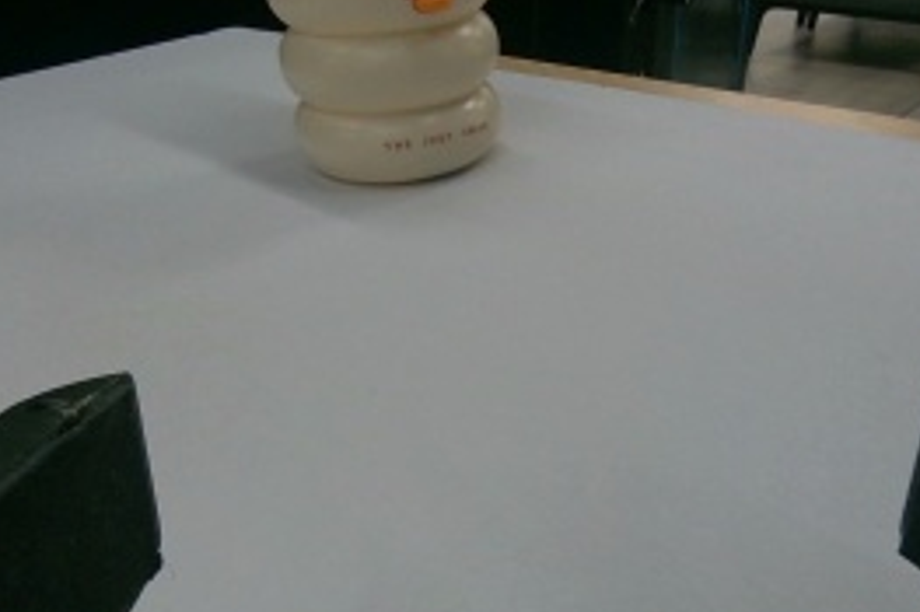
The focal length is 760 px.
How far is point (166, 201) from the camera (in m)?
0.36
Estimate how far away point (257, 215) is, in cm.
34.2
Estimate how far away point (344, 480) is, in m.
0.20
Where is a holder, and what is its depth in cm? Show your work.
Position in the image: (393, 99)
Edges: (292, 89), (491, 89)
Apparent span = 491 - 292 = 199 px
Real span: about 9.2 cm
Depth = focal length * real span / apparent span = 760 * 9.2 / 199 = 35.1 cm
